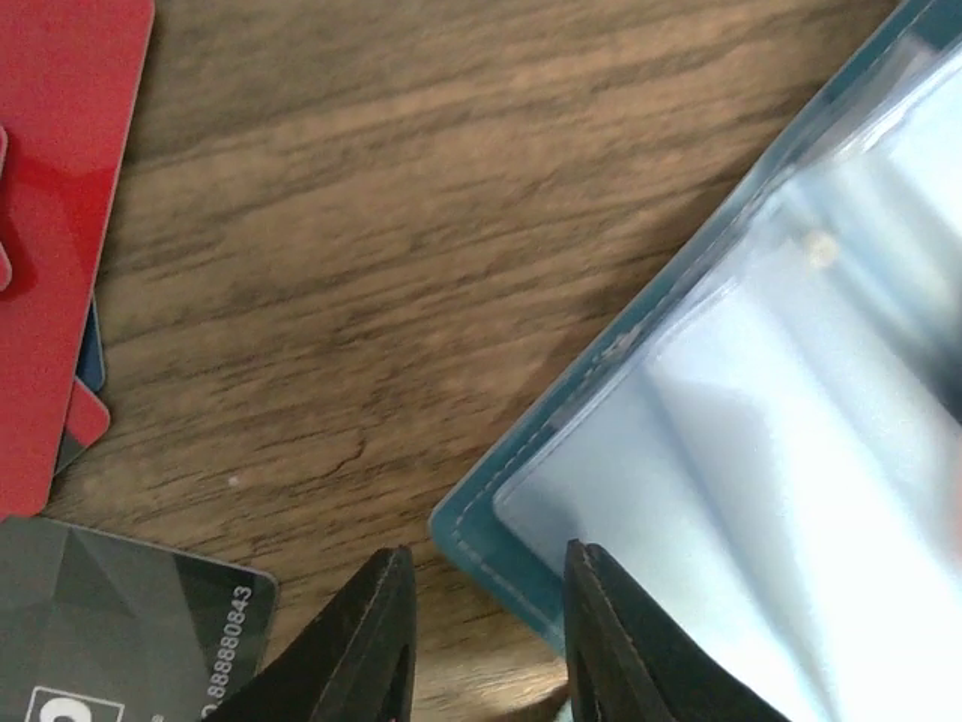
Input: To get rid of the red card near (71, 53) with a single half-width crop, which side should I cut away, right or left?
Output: Left.
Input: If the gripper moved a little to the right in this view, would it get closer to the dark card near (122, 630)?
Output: No.
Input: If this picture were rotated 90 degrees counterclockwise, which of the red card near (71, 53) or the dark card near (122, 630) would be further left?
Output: The red card.
